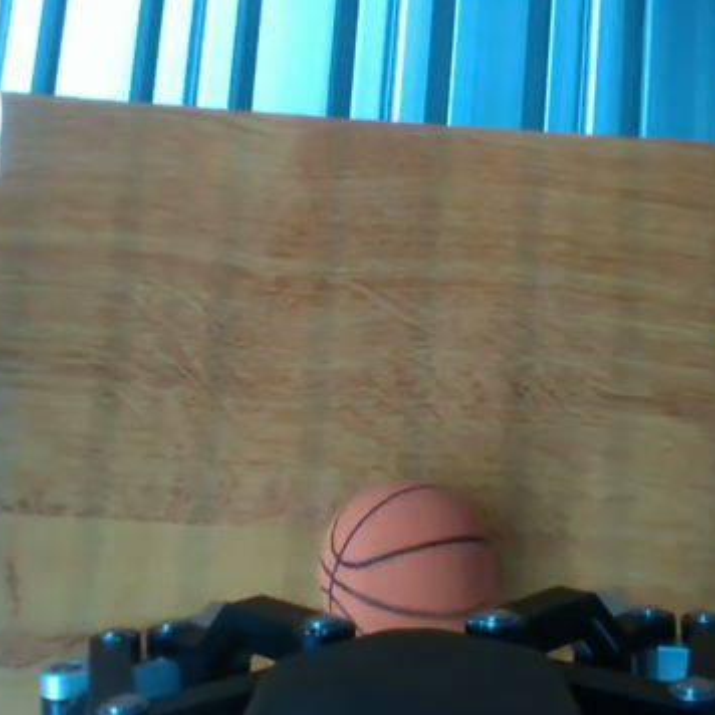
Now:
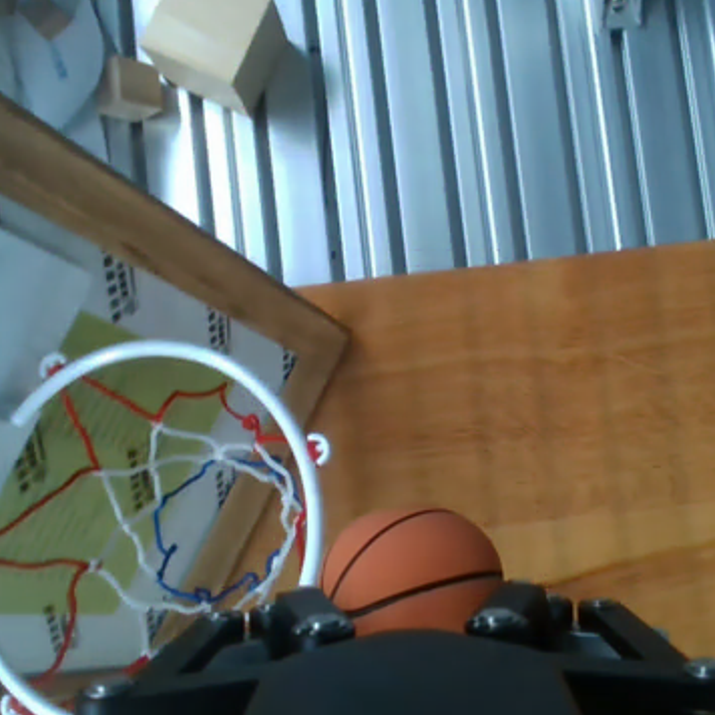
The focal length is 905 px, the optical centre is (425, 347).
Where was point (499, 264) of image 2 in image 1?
[201, 109]
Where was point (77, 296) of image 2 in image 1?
out of view
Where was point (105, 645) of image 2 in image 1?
out of view
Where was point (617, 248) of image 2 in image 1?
[393, 119]
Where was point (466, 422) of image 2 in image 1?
[90, 344]
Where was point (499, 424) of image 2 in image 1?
[141, 356]
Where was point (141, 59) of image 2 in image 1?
out of view
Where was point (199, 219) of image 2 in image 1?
out of view
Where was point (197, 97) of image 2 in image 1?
out of view
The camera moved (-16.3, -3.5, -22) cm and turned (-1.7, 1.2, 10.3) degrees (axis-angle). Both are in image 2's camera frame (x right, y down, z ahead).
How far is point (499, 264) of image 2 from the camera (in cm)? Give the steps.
Match in image 1: (201, 109)
Lens distortion: small
Corrected for the turn = (201, 109) rotated by (1.7, -1.2, -10.3) degrees = (137, 125)
Parallax in x = 137 - 499 = -362 px
Pixels from centre = 137 - 425 = -288 px
Depth = (focal length * move right - pixels from centre * move ahead) / parallax = (905 * (-16.3) - (-288) * (-22)) / (-362) = (-14751.5 - 6336) / (-362) = -21087.5 / (-362) = 58.3 cm
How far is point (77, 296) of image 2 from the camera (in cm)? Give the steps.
Match in image 1: out of view, so can't triangulate
Estimated depth ~ 37.5 cm
